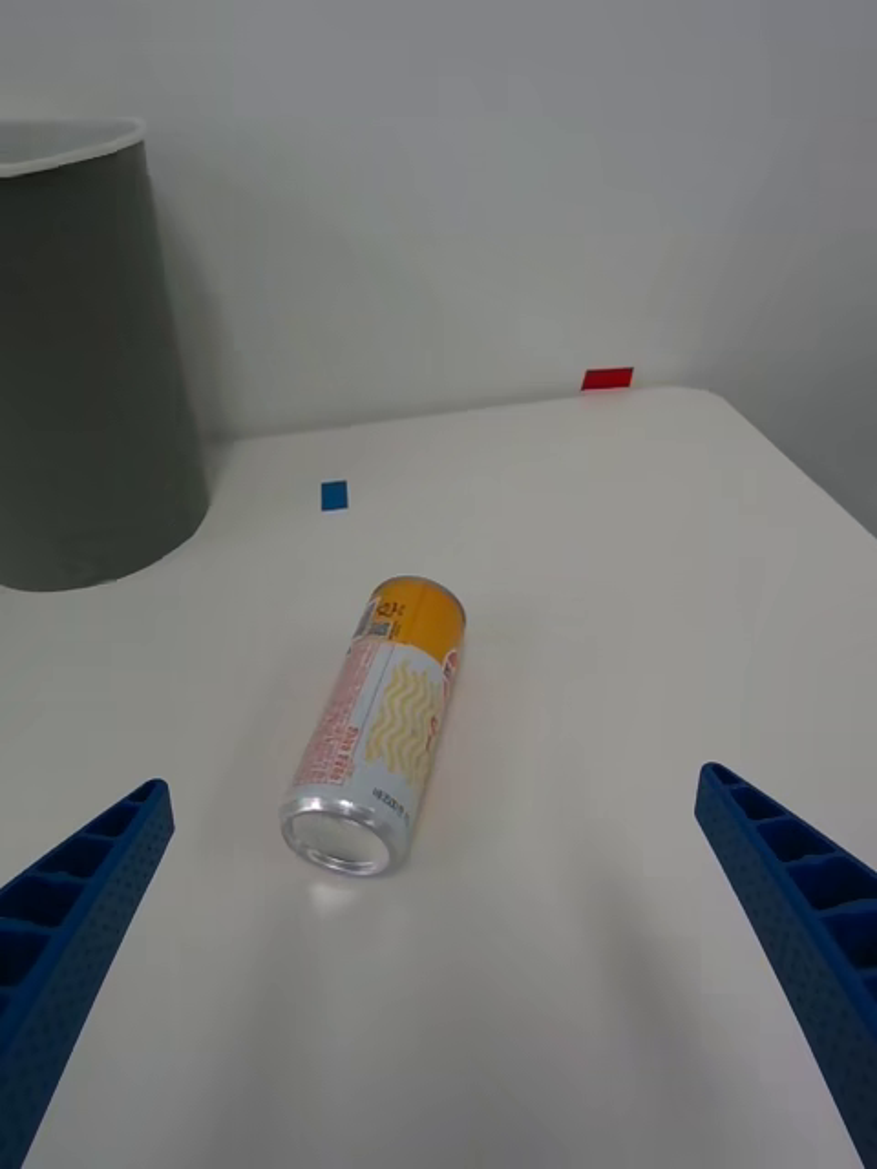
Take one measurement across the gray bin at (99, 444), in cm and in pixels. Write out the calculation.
Physical size ≈ 27.2 cm
Edge pixels: (104, 121), (104, 579)
Size in the image = 579 − 121 = 458 px
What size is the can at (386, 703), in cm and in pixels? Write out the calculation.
Physical size ≈ 14.0 cm
Edge pixels: (331, 869), (428, 579)
Size in the image = √((428 − 331)² + (869 − 579)²) = 306 px
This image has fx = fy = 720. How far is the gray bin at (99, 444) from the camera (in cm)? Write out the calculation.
Depth = focal length × physical size / size in the image = 720 × 27.2 / 458 = 42.8 cm
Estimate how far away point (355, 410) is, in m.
0.597
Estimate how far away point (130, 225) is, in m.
0.364
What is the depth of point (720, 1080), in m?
0.233
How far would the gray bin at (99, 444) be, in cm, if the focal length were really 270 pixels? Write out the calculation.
Depth = focal length × physical size / size in the image = 270 × 27.2 / 458 = 16.0 cm
